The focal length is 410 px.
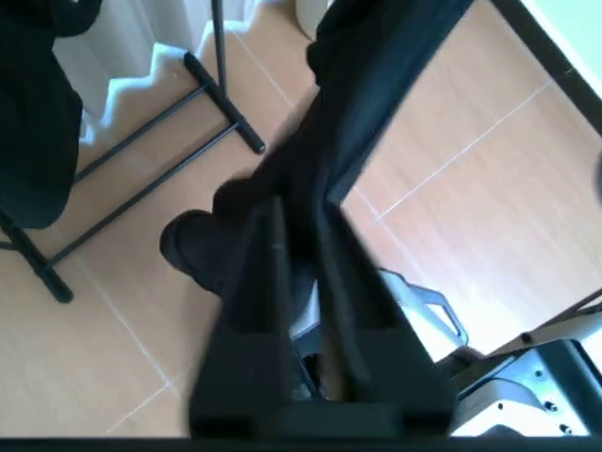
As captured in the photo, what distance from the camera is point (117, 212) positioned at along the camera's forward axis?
4.056 ft

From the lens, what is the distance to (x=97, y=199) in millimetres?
1243

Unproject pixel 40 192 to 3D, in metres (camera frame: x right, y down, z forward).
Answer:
(-0.370, -0.048, 0.555)

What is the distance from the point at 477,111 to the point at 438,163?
241 millimetres

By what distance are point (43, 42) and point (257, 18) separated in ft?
3.30

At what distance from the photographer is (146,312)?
1.22 m

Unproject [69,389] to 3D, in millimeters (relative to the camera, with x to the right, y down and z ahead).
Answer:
(-684, 484, 1157)

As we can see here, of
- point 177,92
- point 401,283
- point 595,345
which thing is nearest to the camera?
point 595,345

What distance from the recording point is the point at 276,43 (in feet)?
4.58

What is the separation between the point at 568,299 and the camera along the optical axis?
1.44m

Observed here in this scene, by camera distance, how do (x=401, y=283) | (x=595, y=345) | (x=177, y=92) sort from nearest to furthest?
(x=595, y=345)
(x=401, y=283)
(x=177, y=92)

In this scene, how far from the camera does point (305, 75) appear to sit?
139.0cm

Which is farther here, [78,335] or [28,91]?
[78,335]

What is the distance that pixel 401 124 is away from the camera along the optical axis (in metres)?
1.42

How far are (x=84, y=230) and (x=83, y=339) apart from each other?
33.1 centimetres

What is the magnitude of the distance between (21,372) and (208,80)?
1.06m

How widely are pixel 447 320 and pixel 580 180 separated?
755 mm

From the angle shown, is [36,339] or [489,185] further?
[489,185]

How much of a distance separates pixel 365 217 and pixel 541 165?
2.125ft

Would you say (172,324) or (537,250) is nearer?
(172,324)

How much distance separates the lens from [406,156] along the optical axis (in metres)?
1.41

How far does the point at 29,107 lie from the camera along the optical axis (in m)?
0.48

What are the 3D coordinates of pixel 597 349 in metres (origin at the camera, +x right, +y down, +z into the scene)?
(0.286, 0.120, 0.423)
